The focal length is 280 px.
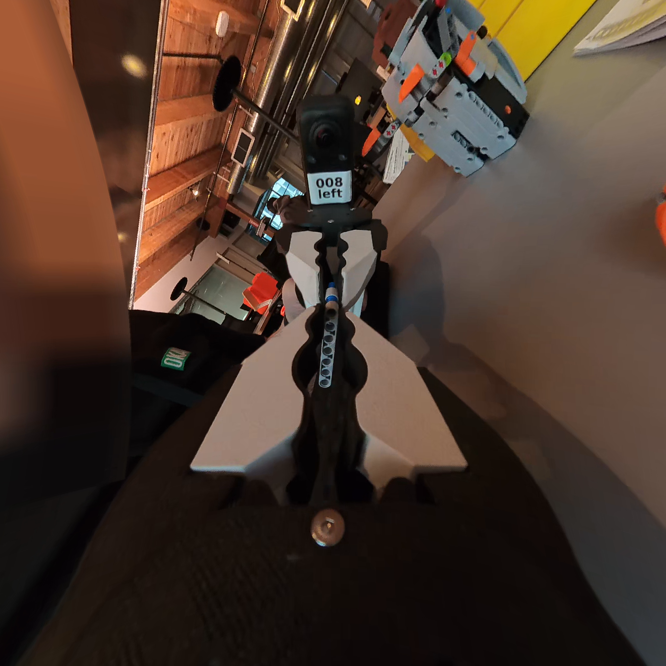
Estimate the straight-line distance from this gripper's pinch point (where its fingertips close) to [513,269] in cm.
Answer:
10.7

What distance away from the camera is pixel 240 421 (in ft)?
0.245

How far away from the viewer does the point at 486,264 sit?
183 mm

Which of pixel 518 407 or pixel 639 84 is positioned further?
pixel 639 84

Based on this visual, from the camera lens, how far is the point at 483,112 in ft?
0.717

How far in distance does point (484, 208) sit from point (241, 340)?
33.0 centimetres

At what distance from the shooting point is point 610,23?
0.635 feet

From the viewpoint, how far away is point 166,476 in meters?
0.062

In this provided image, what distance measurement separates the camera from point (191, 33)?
152.33 inches

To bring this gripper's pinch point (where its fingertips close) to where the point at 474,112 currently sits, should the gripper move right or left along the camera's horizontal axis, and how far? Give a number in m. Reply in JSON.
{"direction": "right", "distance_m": 0.114}

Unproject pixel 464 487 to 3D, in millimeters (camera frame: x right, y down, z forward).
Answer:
(28, 33, 60)

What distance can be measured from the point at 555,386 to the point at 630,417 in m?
0.024

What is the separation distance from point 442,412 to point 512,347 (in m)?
0.081

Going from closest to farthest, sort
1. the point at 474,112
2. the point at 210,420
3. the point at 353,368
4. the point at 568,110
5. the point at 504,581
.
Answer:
1. the point at 504,581
2. the point at 210,420
3. the point at 353,368
4. the point at 568,110
5. the point at 474,112

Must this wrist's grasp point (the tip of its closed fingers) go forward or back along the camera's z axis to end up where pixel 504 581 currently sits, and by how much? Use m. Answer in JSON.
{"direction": "back", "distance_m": 0.109}

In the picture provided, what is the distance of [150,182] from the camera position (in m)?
4.739

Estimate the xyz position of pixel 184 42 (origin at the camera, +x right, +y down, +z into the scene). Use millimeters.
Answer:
(-2047, -3996, 3848)

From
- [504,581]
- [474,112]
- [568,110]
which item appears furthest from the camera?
[474,112]

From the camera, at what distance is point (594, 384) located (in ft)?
0.321

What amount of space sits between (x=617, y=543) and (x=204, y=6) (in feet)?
18.579

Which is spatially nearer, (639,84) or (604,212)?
(604,212)

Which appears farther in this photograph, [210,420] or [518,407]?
[518,407]

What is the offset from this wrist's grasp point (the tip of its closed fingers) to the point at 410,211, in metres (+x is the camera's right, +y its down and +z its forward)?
(0.108, -0.153, 0.230)

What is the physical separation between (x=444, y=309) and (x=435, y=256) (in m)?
0.075

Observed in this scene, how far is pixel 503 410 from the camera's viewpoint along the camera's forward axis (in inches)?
4.81

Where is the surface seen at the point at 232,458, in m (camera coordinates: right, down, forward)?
(-0.024, 0.030, 0.066)

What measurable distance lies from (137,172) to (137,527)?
3.905 m
